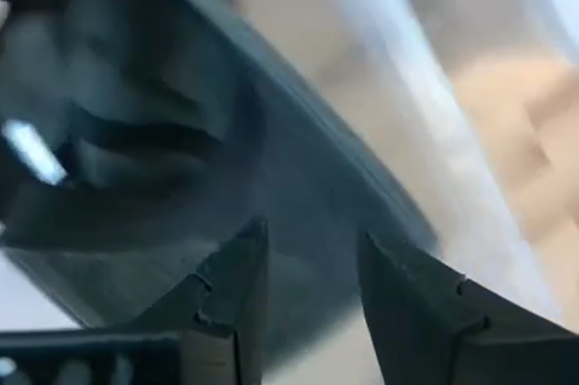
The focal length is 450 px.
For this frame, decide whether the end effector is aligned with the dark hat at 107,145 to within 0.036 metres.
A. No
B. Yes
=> A
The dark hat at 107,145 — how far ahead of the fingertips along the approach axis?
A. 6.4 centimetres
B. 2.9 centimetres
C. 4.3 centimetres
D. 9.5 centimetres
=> D
